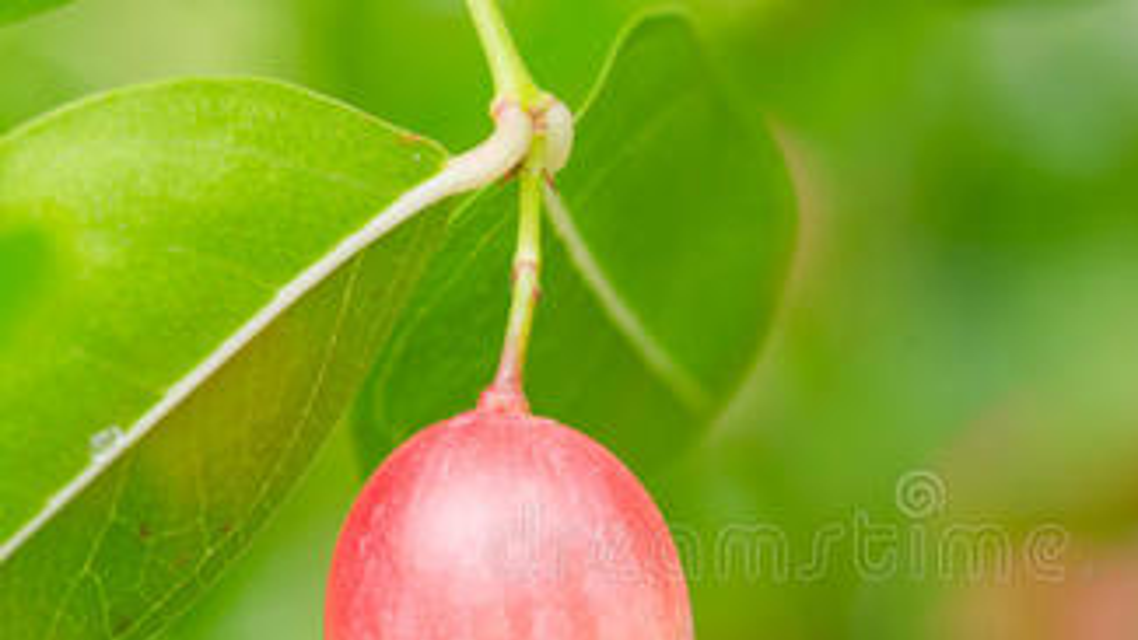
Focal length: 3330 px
Input: open gripper how much for the fruit stem at 523,278 in mm? Tell me briefly.
Output: Edge to edge, the fruit stem at 523,278 spans 1 mm.
Input: What length does the fruit stem at 523,278 have in mm? Tell me briefly.
Output: The estimate for the length of the fruit stem at 523,278 is 11 mm.
